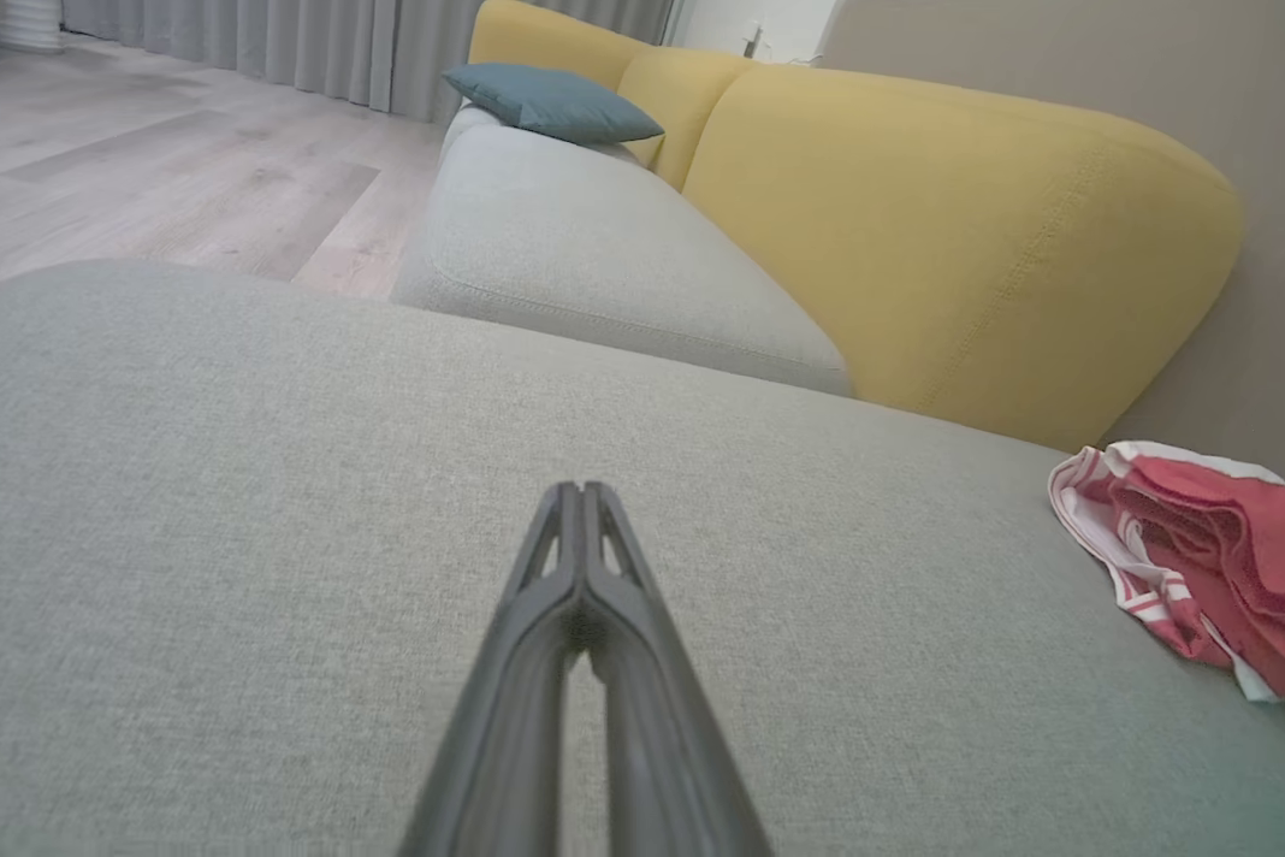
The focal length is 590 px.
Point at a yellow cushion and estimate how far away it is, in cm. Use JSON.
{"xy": [995, 232], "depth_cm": 62.7}
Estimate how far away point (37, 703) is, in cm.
15.8
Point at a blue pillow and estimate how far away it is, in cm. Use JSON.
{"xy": [552, 102], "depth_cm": 154.1}
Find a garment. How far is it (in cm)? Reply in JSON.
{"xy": [1220, 551], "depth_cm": 31.7}
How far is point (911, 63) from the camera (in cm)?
126.8
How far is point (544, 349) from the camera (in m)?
0.431
